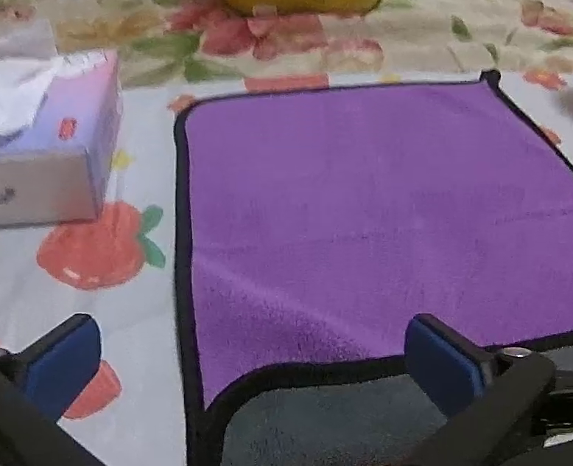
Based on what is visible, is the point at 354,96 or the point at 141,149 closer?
the point at 141,149

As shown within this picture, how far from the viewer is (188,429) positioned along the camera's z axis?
0.23 m

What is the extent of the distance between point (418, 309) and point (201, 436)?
0.442ft

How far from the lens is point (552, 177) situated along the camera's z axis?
369 millimetres

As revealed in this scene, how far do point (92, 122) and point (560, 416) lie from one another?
309 mm

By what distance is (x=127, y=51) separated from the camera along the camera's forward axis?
59.6 centimetres

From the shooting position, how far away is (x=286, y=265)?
0.30 m

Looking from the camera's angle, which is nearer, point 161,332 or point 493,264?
point 161,332

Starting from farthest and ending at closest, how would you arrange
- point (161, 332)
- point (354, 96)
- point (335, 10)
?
point (335, 10), point (354, 96), point (161, 332)

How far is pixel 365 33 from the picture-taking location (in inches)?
24.36

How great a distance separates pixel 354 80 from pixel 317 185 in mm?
171

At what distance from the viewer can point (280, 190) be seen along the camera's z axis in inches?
13.89

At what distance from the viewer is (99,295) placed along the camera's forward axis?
0.29m

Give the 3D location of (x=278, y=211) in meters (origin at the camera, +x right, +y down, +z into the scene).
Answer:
(-0.005, -0.013, 0.338)

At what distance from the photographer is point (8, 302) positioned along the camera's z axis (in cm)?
27.7

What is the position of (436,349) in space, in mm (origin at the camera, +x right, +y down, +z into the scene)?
(37, 29, 131)

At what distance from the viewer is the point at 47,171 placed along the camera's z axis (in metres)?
0.30

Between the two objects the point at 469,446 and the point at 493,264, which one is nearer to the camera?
the point at 469,446

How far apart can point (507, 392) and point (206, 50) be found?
571mm

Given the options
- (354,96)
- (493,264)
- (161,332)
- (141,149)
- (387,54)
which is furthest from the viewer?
(387,54)

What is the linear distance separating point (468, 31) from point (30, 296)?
0.59 m

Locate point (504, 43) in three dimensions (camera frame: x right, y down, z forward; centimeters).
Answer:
(27.7, -23.3, 62.0)

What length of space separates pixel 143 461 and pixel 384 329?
131 mm
